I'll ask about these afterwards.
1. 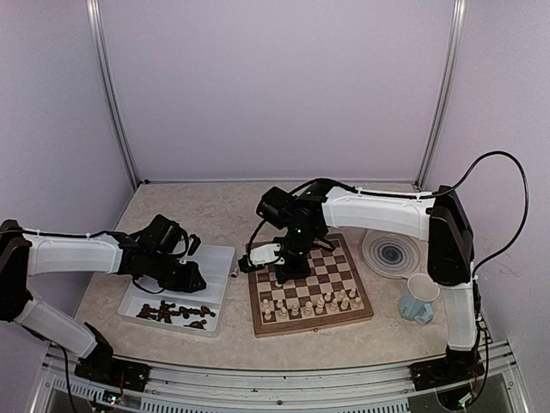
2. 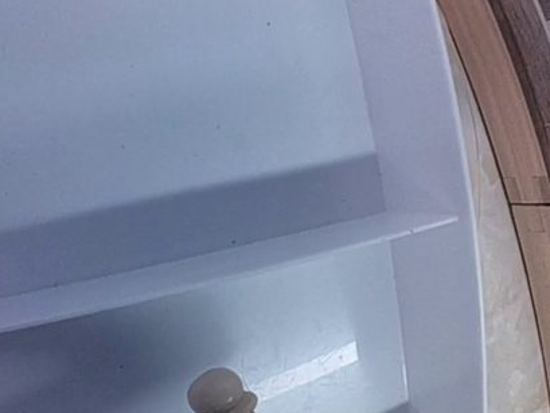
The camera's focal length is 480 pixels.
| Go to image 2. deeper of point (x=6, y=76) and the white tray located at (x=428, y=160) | The white tray located at (x=428, y=160). |
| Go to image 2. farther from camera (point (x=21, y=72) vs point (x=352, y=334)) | Point (x=352, y=334). |
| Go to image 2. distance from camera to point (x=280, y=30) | 13.0 centimetres. |
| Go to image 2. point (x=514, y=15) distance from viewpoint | 13.3 centimetres. |
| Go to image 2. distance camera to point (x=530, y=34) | 13.6 centimetres. |
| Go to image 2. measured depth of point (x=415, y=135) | 13.0 centimetres. |
